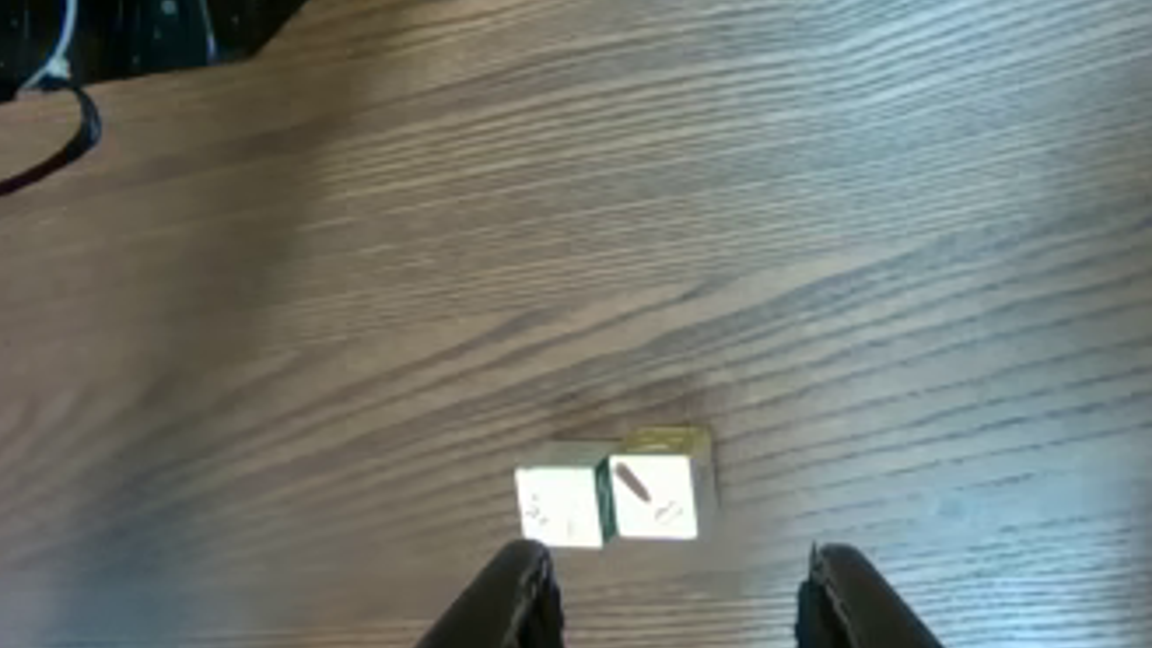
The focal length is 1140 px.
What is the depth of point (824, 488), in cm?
41.1
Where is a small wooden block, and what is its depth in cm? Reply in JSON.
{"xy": [561, 478], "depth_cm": 40.8}
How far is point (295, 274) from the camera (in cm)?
46.7
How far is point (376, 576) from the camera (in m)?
0.479
